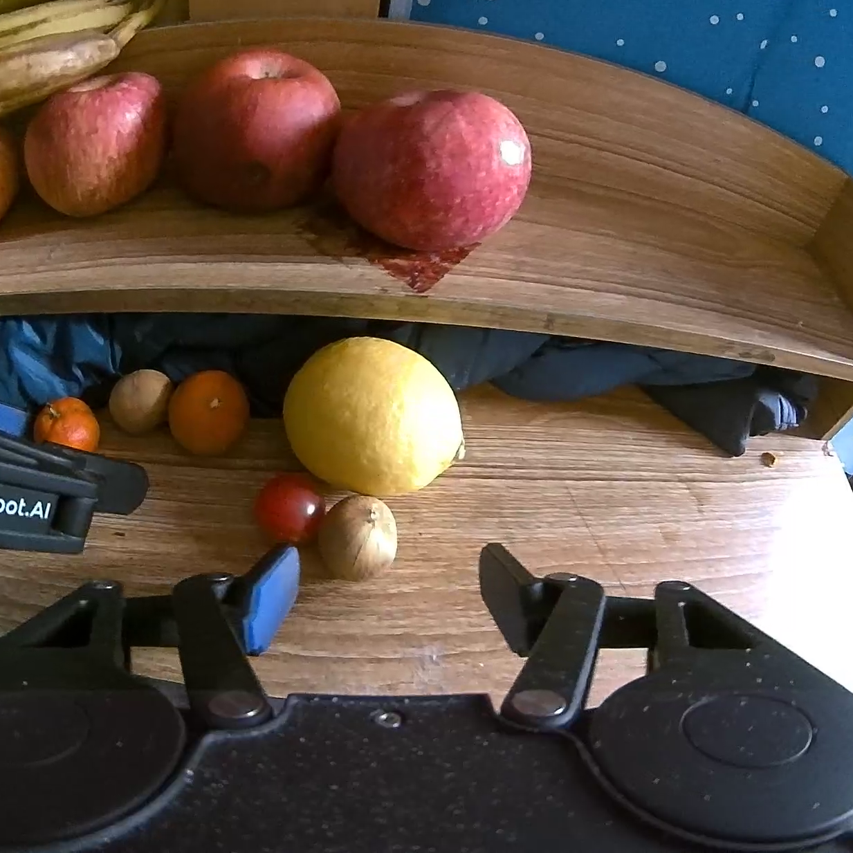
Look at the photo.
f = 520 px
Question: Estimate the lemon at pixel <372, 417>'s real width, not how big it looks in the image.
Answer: The physical width of the lemon at pixel <372, 417> comes out to 6.0 centimeters.

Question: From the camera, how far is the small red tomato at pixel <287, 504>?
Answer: Measured from the camera, the small red tomato at pixel <287, 504> is 17.3 centimeters away.

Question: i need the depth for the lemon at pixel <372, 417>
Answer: The lemon at pixel <372, 417> appears at a camera distance of 16.7 centimeters.

